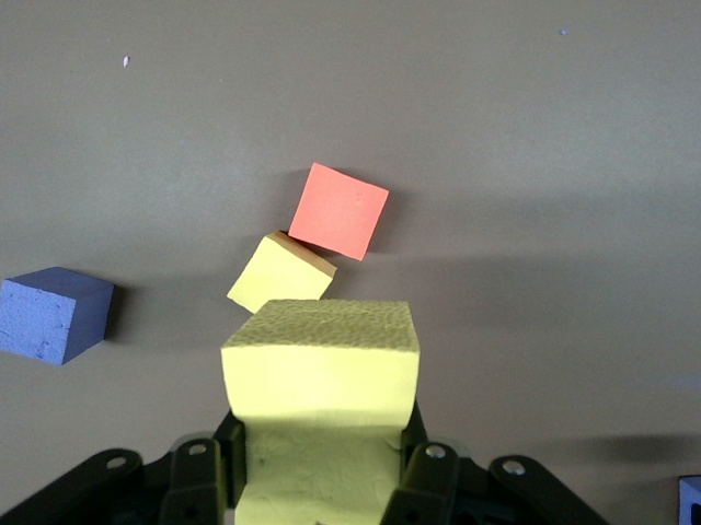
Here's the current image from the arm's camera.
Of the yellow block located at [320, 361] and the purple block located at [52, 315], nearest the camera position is the yellow block.
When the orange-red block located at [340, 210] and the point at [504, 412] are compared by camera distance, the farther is the point at [504, 412].
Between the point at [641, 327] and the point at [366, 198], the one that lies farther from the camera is the point at [641, 327].
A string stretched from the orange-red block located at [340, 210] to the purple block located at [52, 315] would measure 250 mm.
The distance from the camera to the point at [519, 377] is 415 mm.
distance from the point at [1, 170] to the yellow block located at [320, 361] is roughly 419 mm
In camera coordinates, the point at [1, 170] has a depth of 381 mm.
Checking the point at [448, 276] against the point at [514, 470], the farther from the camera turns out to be the point at [448, 276].
